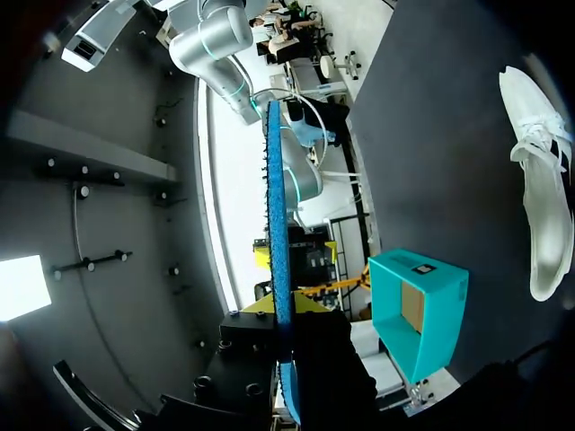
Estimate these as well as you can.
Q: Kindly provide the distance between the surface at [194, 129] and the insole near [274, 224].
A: 359.9 cm
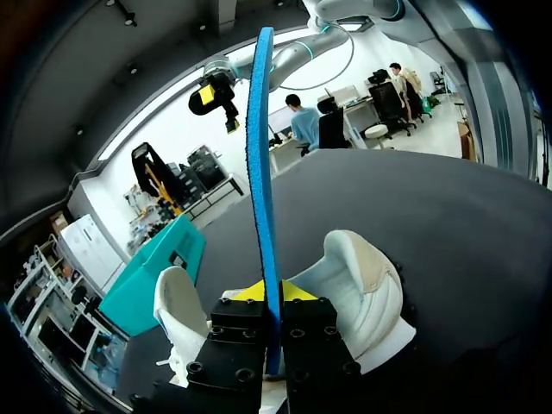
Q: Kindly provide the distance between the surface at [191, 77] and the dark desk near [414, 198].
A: 326.5 cm
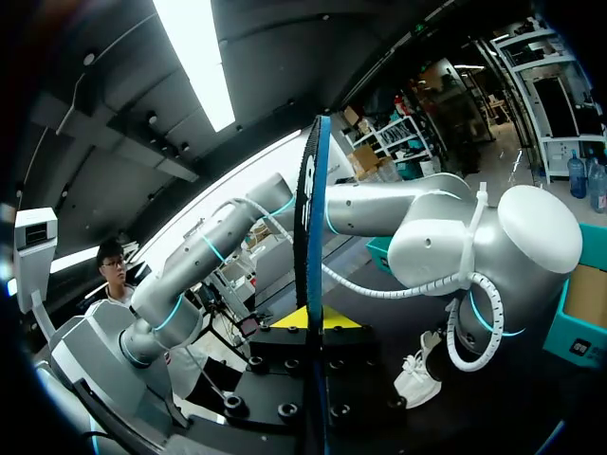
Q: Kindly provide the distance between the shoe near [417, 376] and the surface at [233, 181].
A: 496.1 cm
